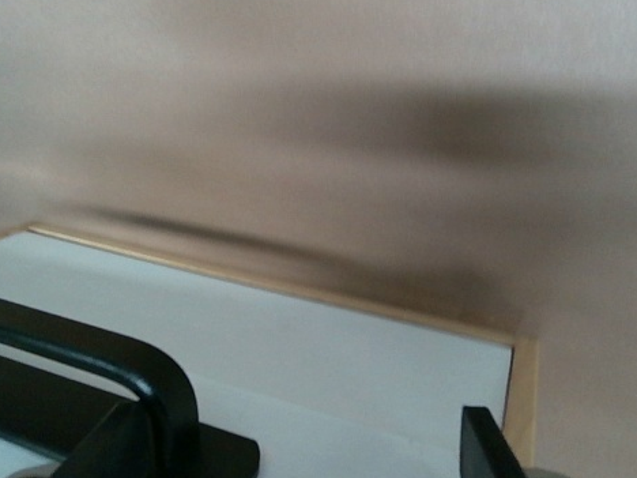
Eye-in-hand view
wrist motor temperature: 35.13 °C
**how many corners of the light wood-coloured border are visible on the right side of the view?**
There is one corner visible on the right side.

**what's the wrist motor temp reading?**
The wrist motor temperature reads 35.13 °C.

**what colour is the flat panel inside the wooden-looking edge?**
The panel is white.

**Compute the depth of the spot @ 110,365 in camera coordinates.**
14.6 centimeters.

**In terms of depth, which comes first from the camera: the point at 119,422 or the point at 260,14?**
The point at 119,422.

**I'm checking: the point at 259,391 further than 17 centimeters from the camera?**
Yes.

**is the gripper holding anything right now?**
Nothing that can be seen

